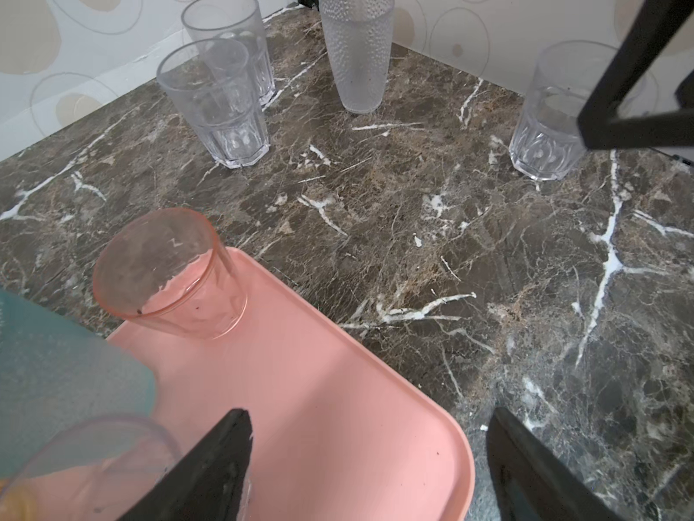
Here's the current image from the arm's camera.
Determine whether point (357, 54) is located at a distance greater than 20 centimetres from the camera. yes
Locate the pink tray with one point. (337, 383)
